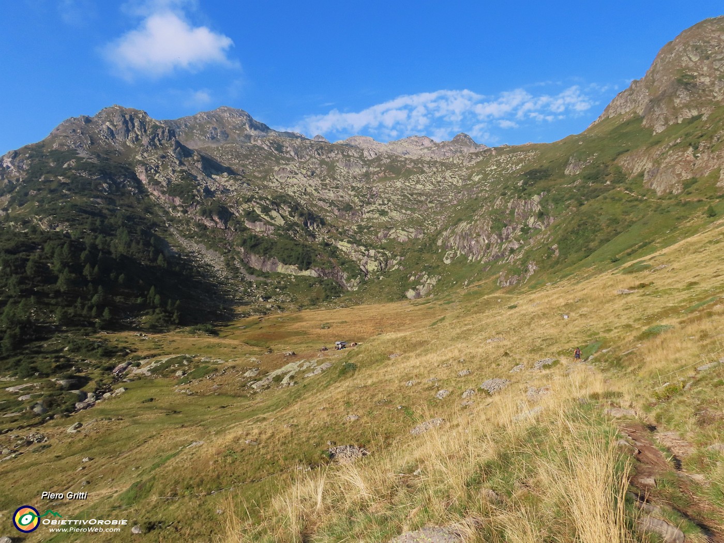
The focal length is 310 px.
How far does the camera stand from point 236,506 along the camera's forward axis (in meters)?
14.2

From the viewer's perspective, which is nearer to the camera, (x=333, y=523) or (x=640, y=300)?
(x=333, y=523)

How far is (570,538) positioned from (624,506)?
987 millimetres

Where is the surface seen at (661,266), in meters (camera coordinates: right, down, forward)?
(36.73, -0.60, 37.97)

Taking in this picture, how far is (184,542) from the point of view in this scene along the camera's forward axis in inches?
515

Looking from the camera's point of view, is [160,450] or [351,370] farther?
[351,370]

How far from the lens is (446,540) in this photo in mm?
4242

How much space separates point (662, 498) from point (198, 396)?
52.9 meters

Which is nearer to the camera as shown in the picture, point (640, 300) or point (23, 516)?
point (23, 516)

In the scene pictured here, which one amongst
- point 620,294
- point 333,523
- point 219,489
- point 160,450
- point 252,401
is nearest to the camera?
point 333,523

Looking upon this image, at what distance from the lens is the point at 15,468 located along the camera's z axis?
2955 centimetres

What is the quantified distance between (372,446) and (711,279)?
3120cm

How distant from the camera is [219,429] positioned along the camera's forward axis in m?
28.2

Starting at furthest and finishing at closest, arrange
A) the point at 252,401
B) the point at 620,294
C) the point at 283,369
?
1. the point at 283,369
2. the point at 252,401
3. the point at 620,294

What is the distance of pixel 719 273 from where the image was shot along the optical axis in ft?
88.3

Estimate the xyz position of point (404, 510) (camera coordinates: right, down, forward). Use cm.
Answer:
(75, 420, 545)

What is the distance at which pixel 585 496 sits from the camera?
4.09 metres

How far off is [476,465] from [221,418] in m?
34.0

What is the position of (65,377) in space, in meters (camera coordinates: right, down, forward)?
(-57.72, 20.72, 60.41)

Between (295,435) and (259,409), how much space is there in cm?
1485

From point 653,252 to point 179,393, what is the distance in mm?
89876

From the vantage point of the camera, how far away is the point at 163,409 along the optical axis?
1640 inches

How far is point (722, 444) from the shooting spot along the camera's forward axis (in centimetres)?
557
